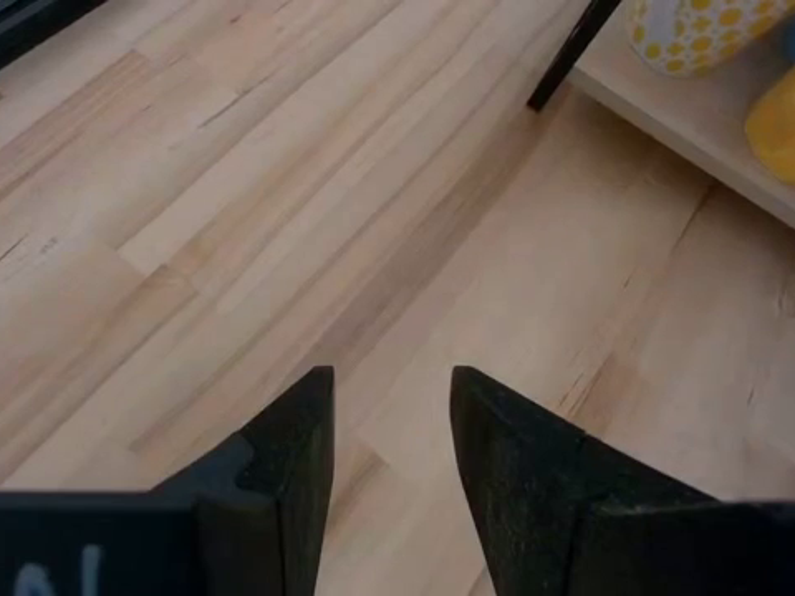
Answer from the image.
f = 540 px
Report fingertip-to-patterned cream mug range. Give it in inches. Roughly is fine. 13
